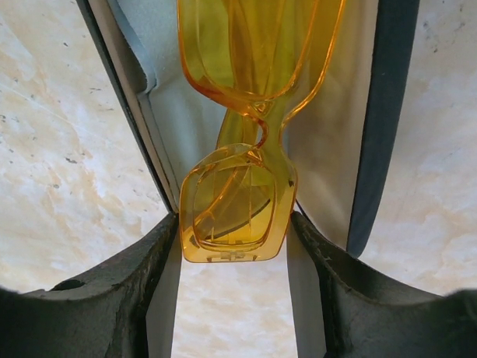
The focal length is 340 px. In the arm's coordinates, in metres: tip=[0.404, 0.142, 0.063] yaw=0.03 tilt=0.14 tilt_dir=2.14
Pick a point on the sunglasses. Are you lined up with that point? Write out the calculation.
Sunglasses: pixel (238, 194)
Where the gripper would land: (236, 219)
Offset right in the image ≈ 0.002 m
Offset up in the image ≈ 0.021 m
Image right, in the arm's axes = (cos(yaw), sin(yaw)) = (cos(0.03), sin(0.03)) = (1.000, 0.030)
Image up, in the arm's axes = (-sin(yaw), cos(yaw)) = (-0.030, 1.000)
Move = offset right × image right + offset up × image up = 0.002 × (1.000, 0.030) + 0.021 × (-0.030, 1.000) = (0.001, 0.021) m
Target = tip + move = (0.404, 0.142) + (0.001, 0.021) = (0.405, 0.163) m
Distance to move = √(0.001² + 0.021²) = 0.021 m
Lined up (within 0.02 m)? 0.021 ≥ 0.02, so no
